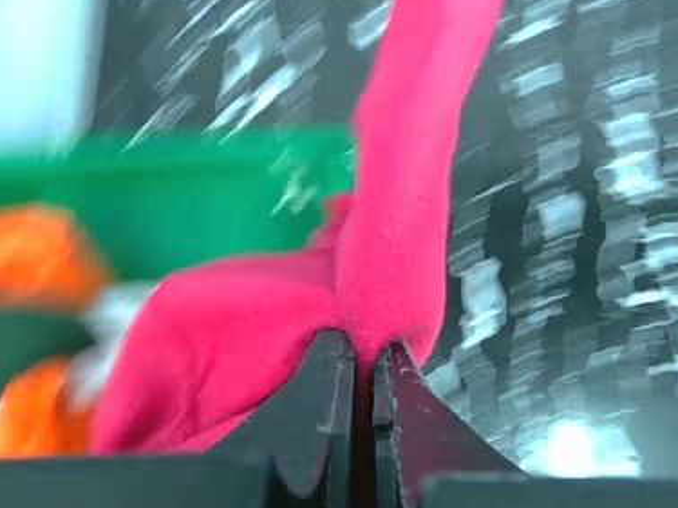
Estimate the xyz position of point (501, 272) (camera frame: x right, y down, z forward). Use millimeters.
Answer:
(111, 12, 477)

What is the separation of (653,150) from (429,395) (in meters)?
0.445

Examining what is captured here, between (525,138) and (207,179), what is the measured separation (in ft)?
0.734

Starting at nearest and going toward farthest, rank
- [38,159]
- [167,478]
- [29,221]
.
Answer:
[167,478] < [29,221] < [38,159]

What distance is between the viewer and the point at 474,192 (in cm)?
49.0

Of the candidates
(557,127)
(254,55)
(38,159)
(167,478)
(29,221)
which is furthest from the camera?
(254,55)

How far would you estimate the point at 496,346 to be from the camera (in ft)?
1.535

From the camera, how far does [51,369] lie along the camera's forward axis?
383 mm

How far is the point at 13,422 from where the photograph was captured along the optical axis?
0.348 metres

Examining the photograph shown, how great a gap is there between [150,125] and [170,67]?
47 mm

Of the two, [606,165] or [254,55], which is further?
[254,55]

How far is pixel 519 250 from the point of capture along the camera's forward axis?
1.572ft

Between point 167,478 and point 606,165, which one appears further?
point 606,165

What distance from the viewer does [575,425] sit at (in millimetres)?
453

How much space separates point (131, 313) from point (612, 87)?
1.190ft

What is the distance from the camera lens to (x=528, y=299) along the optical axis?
0.472m

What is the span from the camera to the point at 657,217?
1.556 ft

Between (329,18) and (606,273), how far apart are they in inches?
10.76

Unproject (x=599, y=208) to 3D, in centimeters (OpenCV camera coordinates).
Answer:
(18.1, -3.1, 47.9)

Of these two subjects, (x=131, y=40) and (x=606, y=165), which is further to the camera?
(x=131, y=40)

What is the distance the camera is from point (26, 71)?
0.536 m

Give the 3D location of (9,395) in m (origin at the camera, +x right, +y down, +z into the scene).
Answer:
(-0.163, 0.070, 0.358)

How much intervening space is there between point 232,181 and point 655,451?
33.0cm
